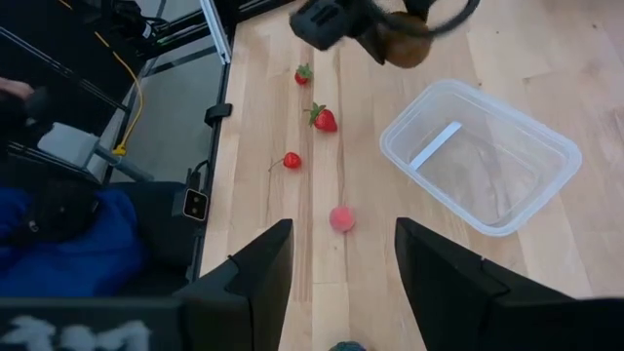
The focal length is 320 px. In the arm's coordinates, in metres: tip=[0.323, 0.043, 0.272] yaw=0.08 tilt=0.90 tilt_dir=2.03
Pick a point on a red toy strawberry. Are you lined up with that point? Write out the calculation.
Red toy strawberry: pixel (322, 116)
Spot straight below the gripper: (433, 299)
Gap right in the image ≈ -0.110 m
Gap up in the image ≈ 0.249 m
Image right, in the arm's axes = (cos(yaw), sin(yaw)) = (cos(0.08), sin(0.08)) = (0.997, 0.080)
Image up, in the arm's axes = (-sin(yaw), cos(yaw)) = (-0.080, 0.997)
Move = gap right × image right + gap up × image up = -0.110 × (0.997, 0.080) + 0.249 × (-0.080, 0.997) = (-0.130, 0.239) m
Target = tip + move = (0.323, 0.043) + (-0.130, 0.239) = (0.193, 0.282) m
Length of the move = √((-0.130)² + 0.239²) = 0.272 m
Lined up (within 0.02 m)? 0.272 ≥ 0.02, so no
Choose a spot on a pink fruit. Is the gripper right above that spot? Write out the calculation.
Pink fruit: pixel (341, 215)
Spot straight below the gripper: (433, 299)
Gap right in the image ≈ -0.091 m
Gap up in the image ≈ 0.100 m
Image right, in the arm's axes = (cos(yaw), sin(yaw)) = (cos(0.08), sin(0.08)) = (0.997, 0.080)
Image up, in the arm's axes = (-sin(yaw), cos(yaw)) = (-0.080, 0.997)
Move = gap right × image right + gap up × image up = -0.091 × (0.997, 0.080) + 0.100 × (-0.080, 0.997) = (-0.099, 0.092) m
Target = tip + move = (0.323, 0.043) + (-0.099, 0.092) = (0.224, 0.135) m
Length of the move = √((-0.099)² + 0.092²) = 0.135 m
Lined up (within 0.02 m)? 0.135 ≥ 0.02, so no
